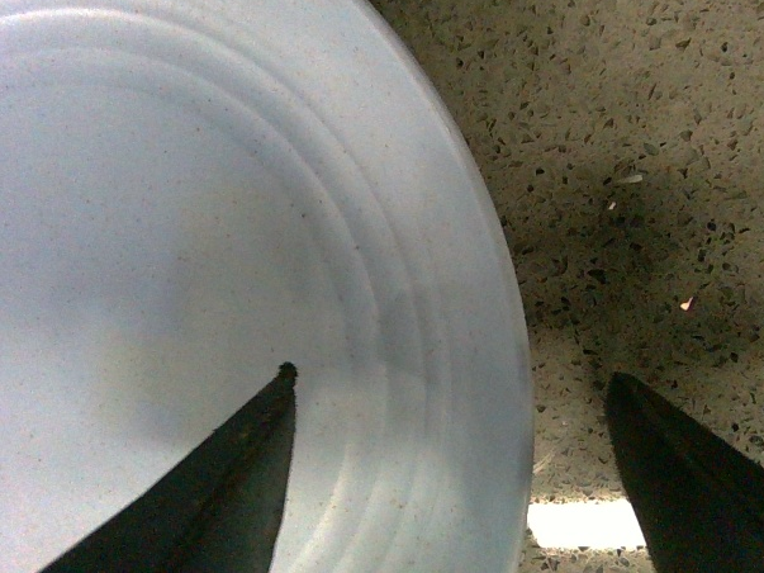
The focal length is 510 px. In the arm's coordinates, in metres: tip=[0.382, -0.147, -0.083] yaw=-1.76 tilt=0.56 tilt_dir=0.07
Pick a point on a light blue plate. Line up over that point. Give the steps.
Light blue plate: pixel (189, 218)
Spot straight below the gripper: (446, 384)
Gap right in the picture ~ -0.062 m
Gap up in the picture ~ 0.035 m
Picture right, in the arm's axes = (cos(yaw), sin(yaw)) = (cos(-1.76), sin(-1.76)) = (-0.188, -0.982)
Picture up, in the arm's axes = (-sin(yaw), cos(yaw)) = (0.982, -0.188)
Move = gap right * picture right + gap up * picture up = -0.062 * (-0.188, -0.982) + 0.035 * (0.982, -0.188) = (0.046, 0.054) m
New position = tip + move = (0.382, -0.147) + (0.046, 0.054) = (0.428, -0.093) m
Length of the move = sqrt(0.046**2 + 0.054**2) = 0.071 m
Lined up before moving (within 0.02 m)? 0.071 >= 0.02, so no
